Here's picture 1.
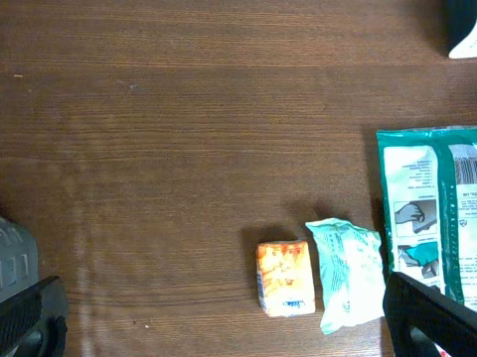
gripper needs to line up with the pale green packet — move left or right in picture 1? right
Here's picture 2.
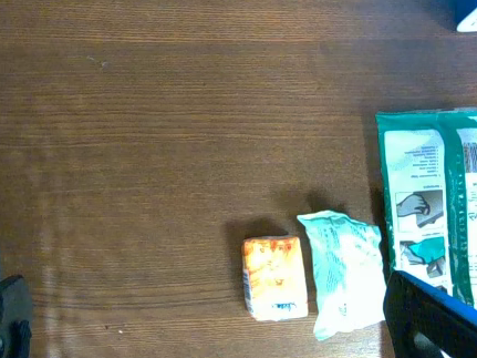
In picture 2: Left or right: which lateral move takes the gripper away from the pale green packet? left
